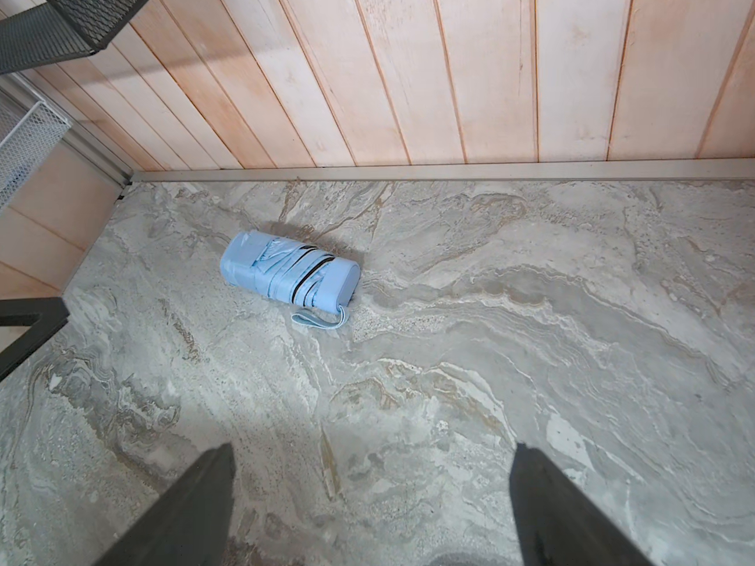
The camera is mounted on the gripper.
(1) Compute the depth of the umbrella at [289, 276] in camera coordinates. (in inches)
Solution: The depth is 16.0 in.
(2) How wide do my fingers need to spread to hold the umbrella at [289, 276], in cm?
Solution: About 6.2 cm.
